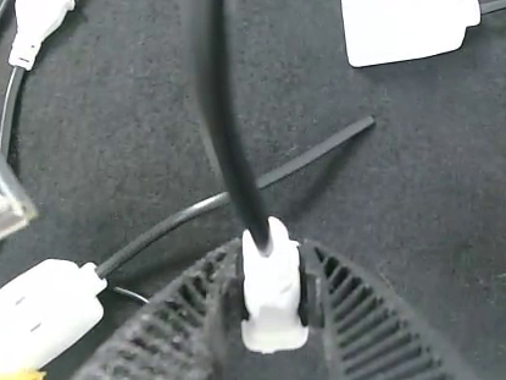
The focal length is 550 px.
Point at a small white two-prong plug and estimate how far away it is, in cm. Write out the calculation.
Pixel: (268, 292)
Endpoints: (244, 288), (299, 282)
Apparent size = sqrt((299 - 244)^2 + (288 - 282)^2) = 55 px
Actual size: about 1.2 cm
Distance = focal length * actual size / apparent size = 550 * 1.2 / 55 = 12.0 cm
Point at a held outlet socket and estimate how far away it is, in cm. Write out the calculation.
Pixel: (26, 315)
Endpoints: (5, 284), (56, 356)
Apparent size = sqrt((56 - 5)^2 + (356 - 284)^2) = 88 px
Actual size: about 3.2 cm
Distance = focal length * actual size / apparent size = 550 * 3.2 / 88 = 20.0 cm
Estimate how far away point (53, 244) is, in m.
0.23
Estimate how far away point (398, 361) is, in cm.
9.2
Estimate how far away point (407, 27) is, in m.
0.22
